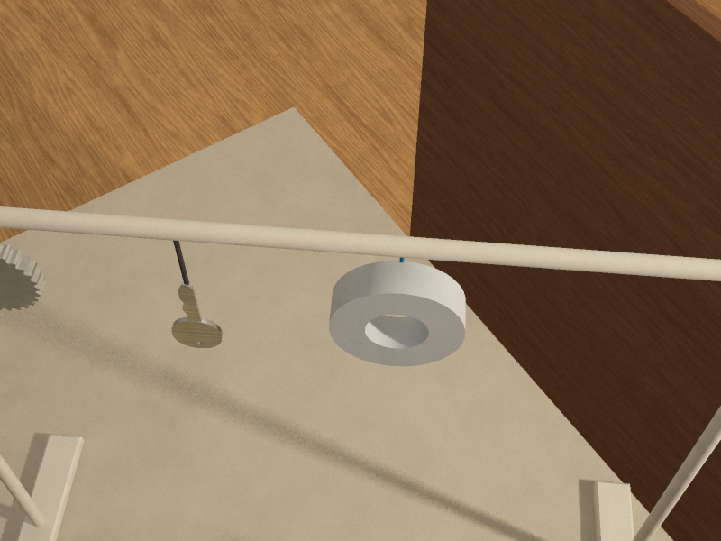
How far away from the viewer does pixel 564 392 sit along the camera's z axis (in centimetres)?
129.8

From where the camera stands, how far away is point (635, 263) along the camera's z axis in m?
0.446

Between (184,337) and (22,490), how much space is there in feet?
1.001

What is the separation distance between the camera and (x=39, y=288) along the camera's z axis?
51.5 cm

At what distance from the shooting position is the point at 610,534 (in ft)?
2.648

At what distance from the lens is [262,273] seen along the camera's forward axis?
97.6cm

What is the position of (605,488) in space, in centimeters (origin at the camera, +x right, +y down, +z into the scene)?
(21.1, 18.7, 83.1)

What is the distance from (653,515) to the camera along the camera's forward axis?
2.231 feet

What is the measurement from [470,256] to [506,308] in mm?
895

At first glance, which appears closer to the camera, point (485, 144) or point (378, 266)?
point (378, 266)

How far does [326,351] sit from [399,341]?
0.431 meters

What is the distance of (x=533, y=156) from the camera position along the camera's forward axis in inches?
43.07

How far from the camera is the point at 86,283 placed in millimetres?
968

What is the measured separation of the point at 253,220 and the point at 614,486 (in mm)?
448

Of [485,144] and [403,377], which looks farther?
[485,144]

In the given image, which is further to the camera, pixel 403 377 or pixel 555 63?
pixel 555 63

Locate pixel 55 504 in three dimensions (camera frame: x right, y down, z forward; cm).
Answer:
(-25.9, 19.9, 82.1)

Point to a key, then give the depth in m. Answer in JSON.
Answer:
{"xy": [194, 325], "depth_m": 0.527}
